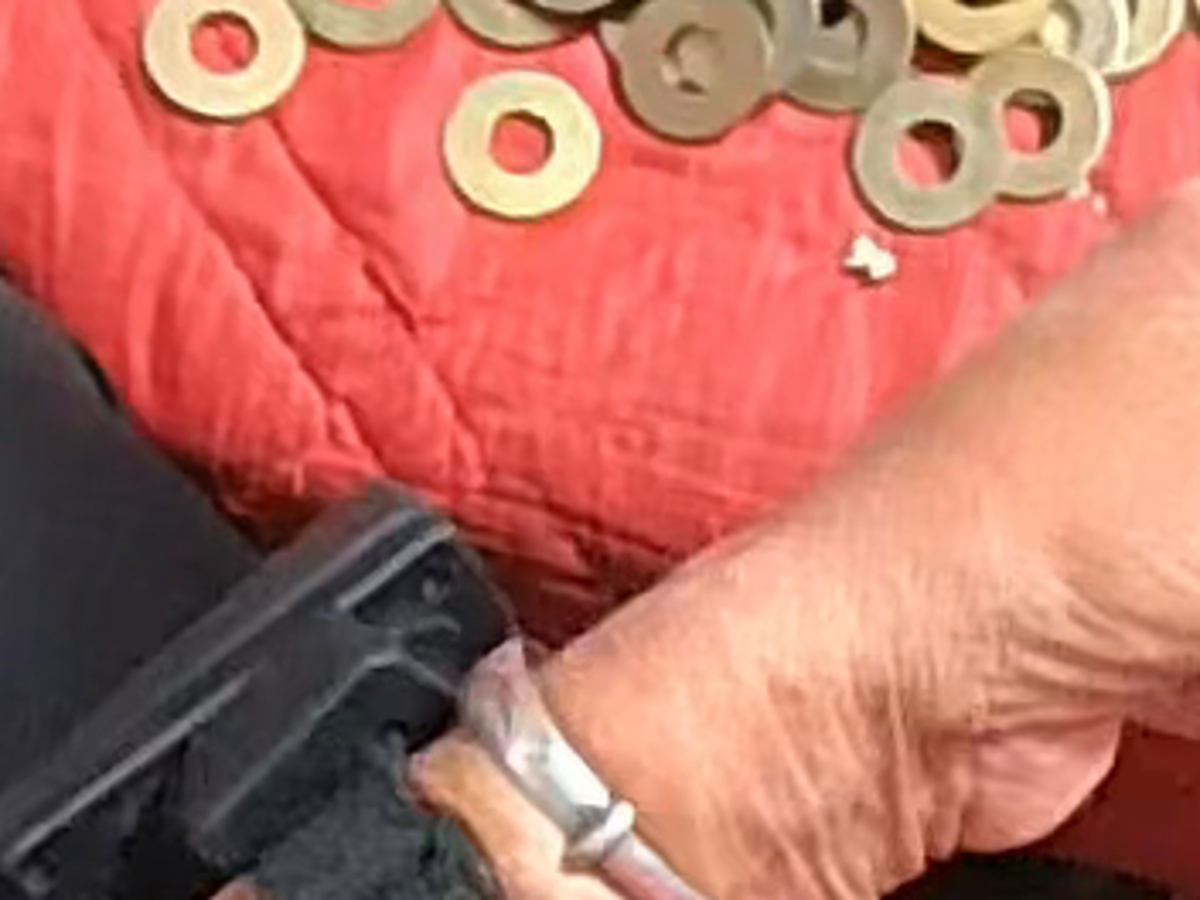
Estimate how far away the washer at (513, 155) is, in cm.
36.4
